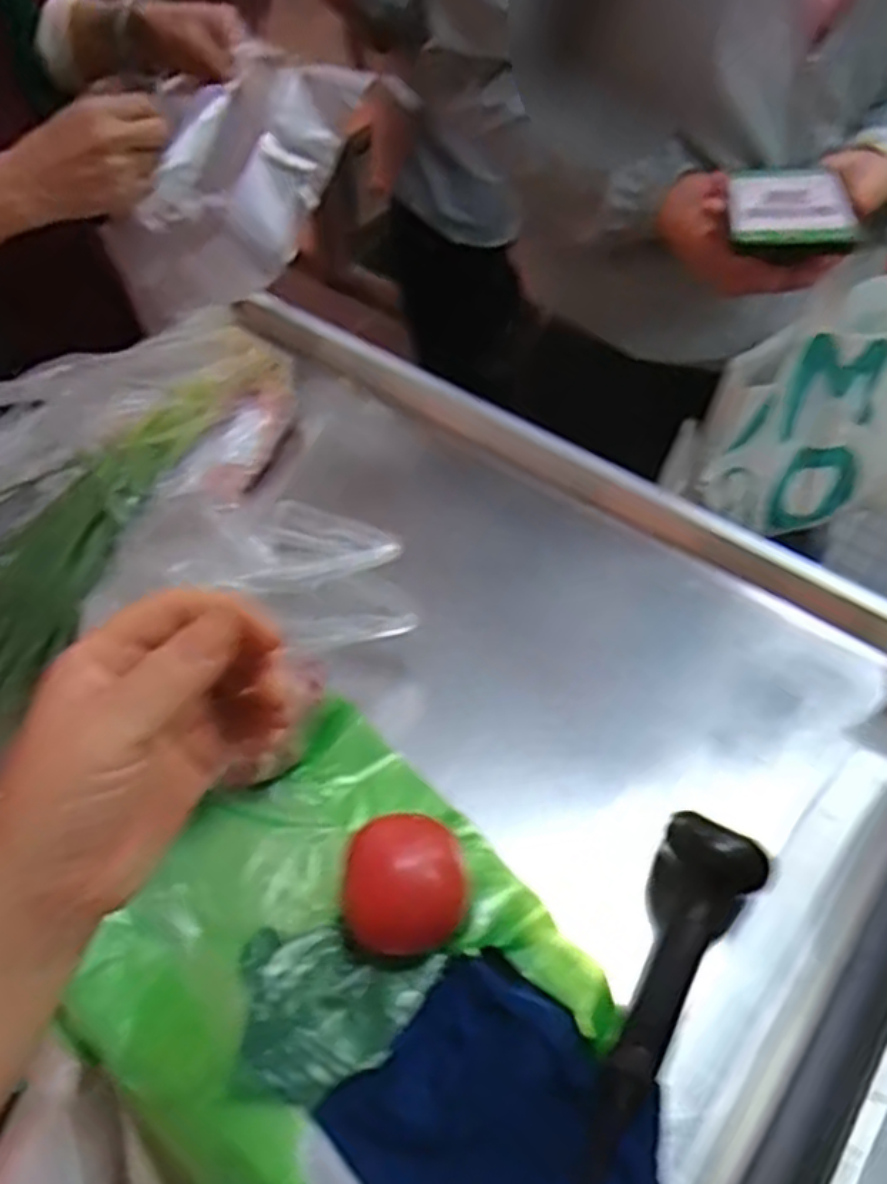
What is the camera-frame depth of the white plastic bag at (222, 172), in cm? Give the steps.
Edges: (272, 50), (150, 334)
Actual size across the view ~ 25.6 cm
Size in pixels = sqrt((272 - 150)**2 + (334 - 50)**2) = 309 px
Focal length ~ 920 px
Depth = focal length * actual size / size in pixels = 920 * 25.6 / 309 = 76.2 cm
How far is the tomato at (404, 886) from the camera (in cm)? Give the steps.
Edges: (404, 813), (404, 959)
Actual size across the view ~ 8.3 cm
Size in pixels = 959 - 813 = 146 px
Depth = focal length * actual size / size in pixels = 920 * 8.3 / 146 = 52.3 cm
